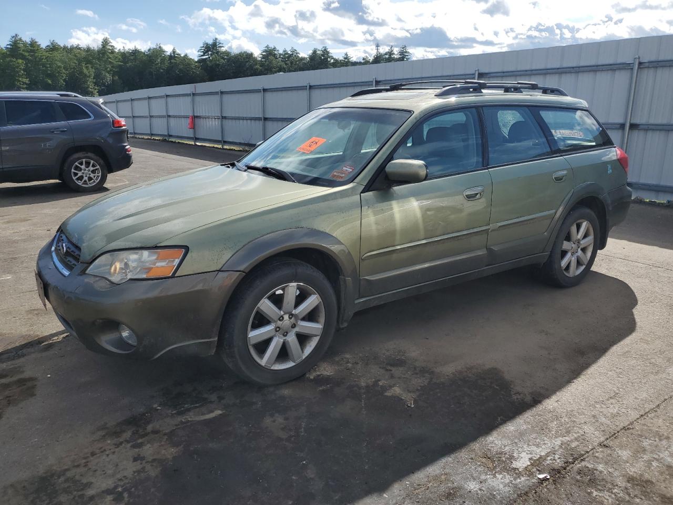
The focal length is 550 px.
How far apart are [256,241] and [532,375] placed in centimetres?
194

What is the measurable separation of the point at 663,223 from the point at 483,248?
5431 millimetres

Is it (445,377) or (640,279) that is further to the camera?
(640,279)

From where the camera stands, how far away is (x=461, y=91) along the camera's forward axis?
431cm

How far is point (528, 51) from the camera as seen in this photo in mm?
10711

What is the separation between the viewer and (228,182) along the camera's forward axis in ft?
12.4

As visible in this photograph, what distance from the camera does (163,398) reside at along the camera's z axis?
316 cm

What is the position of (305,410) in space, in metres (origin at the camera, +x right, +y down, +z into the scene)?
(-0.17, 0.88, 3.05)

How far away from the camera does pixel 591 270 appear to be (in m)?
5.67

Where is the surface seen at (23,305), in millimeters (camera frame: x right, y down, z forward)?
(-2611, 441, 4559)

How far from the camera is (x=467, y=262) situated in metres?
4.07

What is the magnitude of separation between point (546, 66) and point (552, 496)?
389 inches

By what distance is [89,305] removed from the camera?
9.36 feet

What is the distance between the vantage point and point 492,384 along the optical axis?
11.0 ft

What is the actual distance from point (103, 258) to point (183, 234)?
0.46 metres

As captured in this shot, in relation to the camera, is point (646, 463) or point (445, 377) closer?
point (646, 463)

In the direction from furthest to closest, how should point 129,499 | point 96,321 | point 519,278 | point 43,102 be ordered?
point 43,102 > point 519,278 > point 96,321 > point 129,499

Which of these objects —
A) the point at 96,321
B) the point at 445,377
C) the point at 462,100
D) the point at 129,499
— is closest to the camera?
the point at 129,499

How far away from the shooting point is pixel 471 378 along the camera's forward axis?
11.2 feet

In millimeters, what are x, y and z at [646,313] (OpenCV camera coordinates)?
(2549, 504, 4488)

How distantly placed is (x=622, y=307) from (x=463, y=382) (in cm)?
209

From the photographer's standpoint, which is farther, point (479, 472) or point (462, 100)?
point (462, 100)

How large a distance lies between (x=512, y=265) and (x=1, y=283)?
15.1ft
